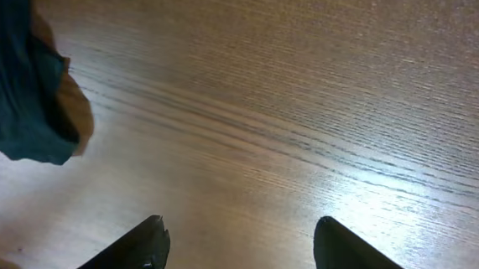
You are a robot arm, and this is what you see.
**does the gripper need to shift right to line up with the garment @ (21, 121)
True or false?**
false

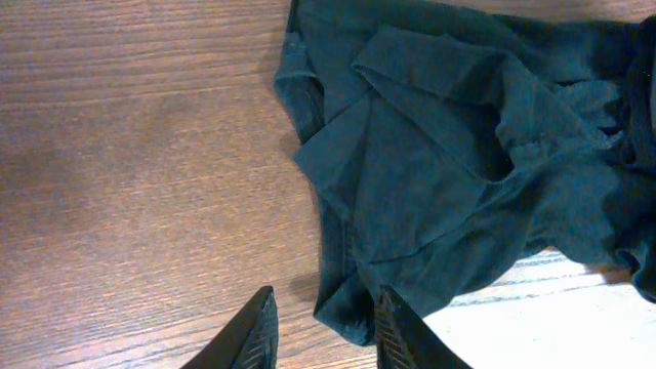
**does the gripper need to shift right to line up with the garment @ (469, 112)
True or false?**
true

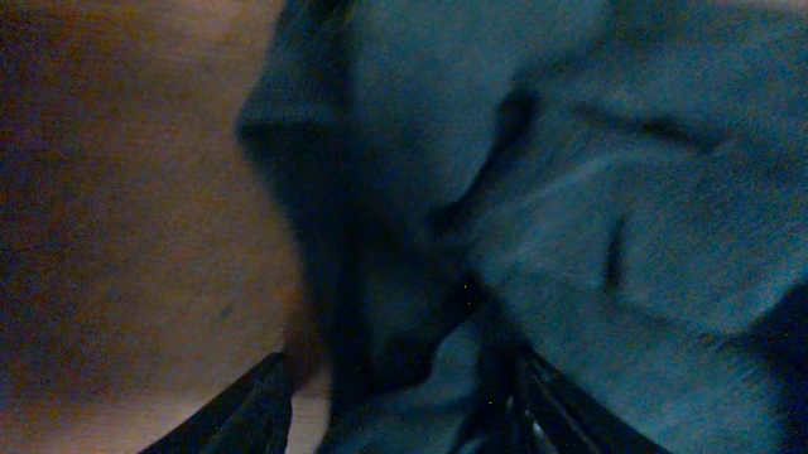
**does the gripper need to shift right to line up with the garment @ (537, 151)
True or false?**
true

